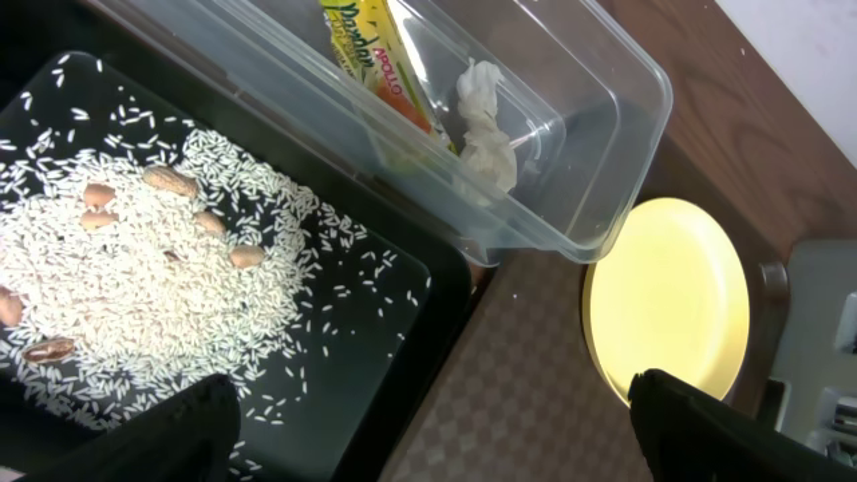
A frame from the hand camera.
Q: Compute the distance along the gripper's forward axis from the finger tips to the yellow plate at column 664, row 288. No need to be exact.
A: 0.25 metres
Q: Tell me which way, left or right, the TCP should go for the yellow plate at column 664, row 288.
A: right
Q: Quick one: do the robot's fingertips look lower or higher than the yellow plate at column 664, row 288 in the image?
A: lower
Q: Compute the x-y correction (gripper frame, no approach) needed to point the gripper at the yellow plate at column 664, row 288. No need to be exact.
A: right by 0.20 metres / down by 0.13 metres
